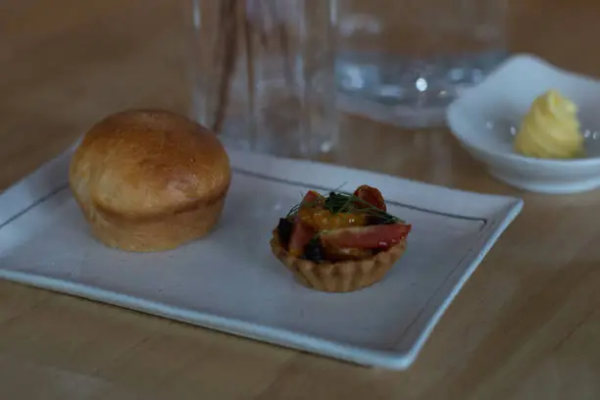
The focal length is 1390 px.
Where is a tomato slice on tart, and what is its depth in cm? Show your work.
Pixel: (366, 236)
Opposite edges: (321, 239), (410, 230)
Size in pixels = √((410 - 321)² + (239 - 230)²) = 89 px
Real size ≈ 3.9 cm
Depth = focal length × real size / size in pixels = 1390 × 3.9 / 89 = 60.9 cm
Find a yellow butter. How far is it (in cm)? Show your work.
Pixel: (550, 128)
Opposite edges: (534, 156), (568, 99)
Size in pixels = √((568 - 534)² + (156 - 99)²) = 66 px
Real size ≈ 3.4 cm
Depth = focal length × real size / size in pixels = 1390 × 3.4 / 66 = 71.6 cm
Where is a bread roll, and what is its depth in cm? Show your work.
Pixel: (149, 180)
Opposite edges: (69, 176), (227, 184)
Size in pixels = √((227 - 69)² + (184 - 176)²) = 158 px
Real size ≈ 7.4 cm
Depth = focal length × real size / size in pixels = 1390 × 7.4 / 158 = 65.1 cm
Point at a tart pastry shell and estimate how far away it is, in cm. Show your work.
Pixel: (338, 269)
Opposite edges: (273, 253), (388, 270)
Size in pixels = √((388 - 273)² + (270 - 253)²) = 116 px
Real size ≈ 5.1 cm
Depth = focal length × real size / size in pixels = 1390 × 5.1 / 116 = 61.1 cm
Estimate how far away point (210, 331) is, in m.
0.588
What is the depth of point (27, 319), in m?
0.600
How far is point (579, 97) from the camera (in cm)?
76.9
